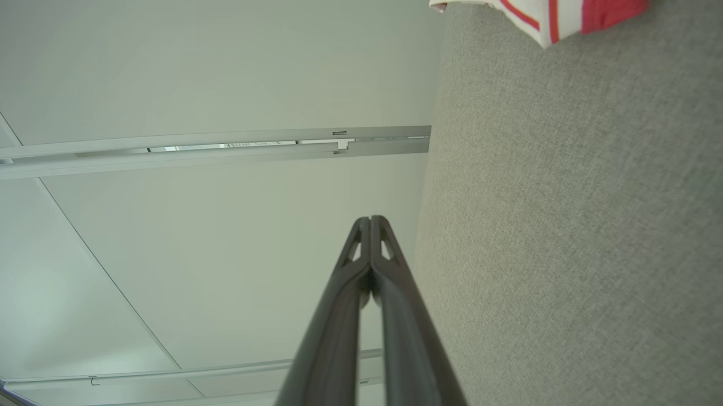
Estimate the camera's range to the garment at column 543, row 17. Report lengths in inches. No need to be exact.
I'd say 5 in.
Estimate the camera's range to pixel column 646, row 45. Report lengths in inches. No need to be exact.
I'd say 4 in.
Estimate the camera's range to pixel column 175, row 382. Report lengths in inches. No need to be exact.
I'd say 43 in.
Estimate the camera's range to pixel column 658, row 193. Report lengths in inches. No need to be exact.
I'd say 4 in.
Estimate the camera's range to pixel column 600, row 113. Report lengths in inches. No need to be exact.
I'd say 5 in.
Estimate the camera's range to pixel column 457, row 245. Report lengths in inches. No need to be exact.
I'd say 12 in.
